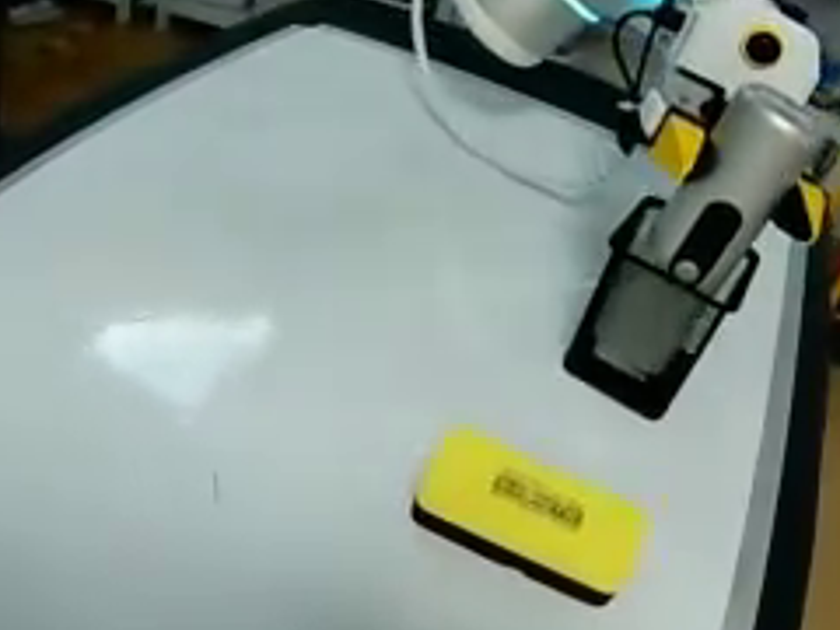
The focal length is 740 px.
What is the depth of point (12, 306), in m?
0.368
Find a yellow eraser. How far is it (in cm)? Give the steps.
Pixel: (505, 505)
Opposite edges: (429, 469), (635, 565)
Size in pixels = sqrt((635 - 429)^2 + (565 - 469)^2) = 227 px
Actual size ≈ 10.7 cm
Depth = focal length * actual size / size in pixels = 740 * 10.7 / 227 = 34.9 cm
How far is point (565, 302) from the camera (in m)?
0.497
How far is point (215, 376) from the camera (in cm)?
38.0
